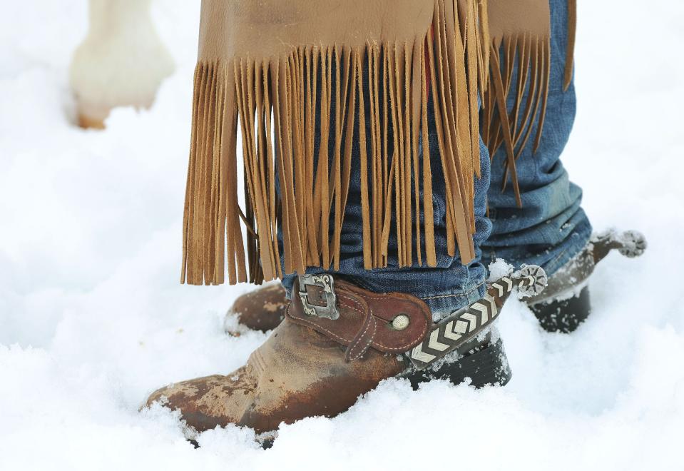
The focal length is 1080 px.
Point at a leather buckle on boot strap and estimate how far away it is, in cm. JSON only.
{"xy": [327, 292], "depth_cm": 88.2}
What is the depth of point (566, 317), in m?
1.082
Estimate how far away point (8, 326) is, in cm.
108.1
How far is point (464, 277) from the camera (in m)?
0.892
